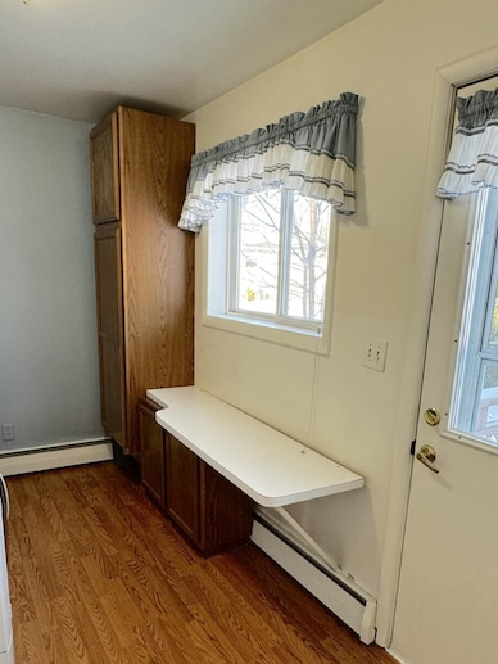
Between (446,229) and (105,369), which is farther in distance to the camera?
(105,369)

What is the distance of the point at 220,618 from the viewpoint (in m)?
1.96

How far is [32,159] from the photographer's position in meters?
3.39

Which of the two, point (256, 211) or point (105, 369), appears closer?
point (256, 211)

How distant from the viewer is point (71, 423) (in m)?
3.61

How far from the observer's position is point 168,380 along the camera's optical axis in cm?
320

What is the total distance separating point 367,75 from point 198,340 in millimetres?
1806

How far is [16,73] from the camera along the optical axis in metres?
2.75

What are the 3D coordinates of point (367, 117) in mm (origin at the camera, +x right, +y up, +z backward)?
(437, 756, -1883)

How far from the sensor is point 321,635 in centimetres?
186

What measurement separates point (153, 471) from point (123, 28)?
2.18 m

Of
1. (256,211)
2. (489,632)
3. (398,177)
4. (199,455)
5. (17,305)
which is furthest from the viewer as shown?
(17,305)

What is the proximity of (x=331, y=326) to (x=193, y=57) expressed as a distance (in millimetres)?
1355

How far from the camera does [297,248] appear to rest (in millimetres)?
2486

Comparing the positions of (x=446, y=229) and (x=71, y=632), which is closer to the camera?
(x=446, y=229)

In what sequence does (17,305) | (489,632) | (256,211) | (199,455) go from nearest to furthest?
(489,632)
(199,455)
(256,211)
(17,305)

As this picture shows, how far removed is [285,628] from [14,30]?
2.72 m

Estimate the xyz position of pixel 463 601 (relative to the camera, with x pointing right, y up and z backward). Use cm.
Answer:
(72, -90, -148)

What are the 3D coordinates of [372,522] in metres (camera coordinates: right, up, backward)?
(0.49, -0.76, -1.84)

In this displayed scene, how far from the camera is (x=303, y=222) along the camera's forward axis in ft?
8.01

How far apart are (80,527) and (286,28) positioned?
2.58m

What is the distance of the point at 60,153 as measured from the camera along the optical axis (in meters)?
3.46

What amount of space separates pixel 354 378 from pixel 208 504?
1046 millimetres
